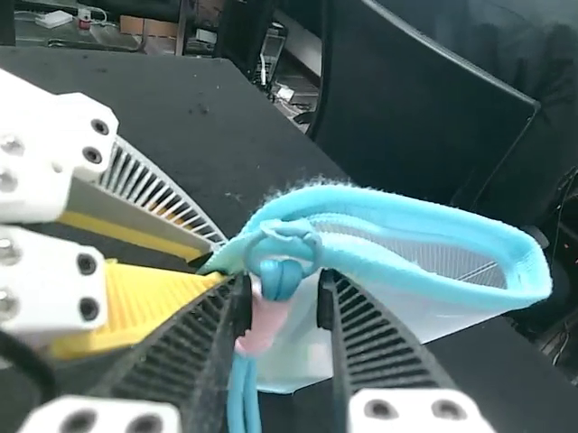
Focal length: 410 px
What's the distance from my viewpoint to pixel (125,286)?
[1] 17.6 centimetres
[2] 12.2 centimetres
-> 2
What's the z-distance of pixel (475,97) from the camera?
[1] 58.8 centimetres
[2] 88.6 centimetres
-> 1
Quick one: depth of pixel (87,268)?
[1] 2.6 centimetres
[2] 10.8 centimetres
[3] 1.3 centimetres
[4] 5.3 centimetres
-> 2
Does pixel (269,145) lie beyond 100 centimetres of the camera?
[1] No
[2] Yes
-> 1
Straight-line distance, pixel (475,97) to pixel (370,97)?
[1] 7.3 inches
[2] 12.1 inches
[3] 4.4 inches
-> 1
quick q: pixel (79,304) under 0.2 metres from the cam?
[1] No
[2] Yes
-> 2
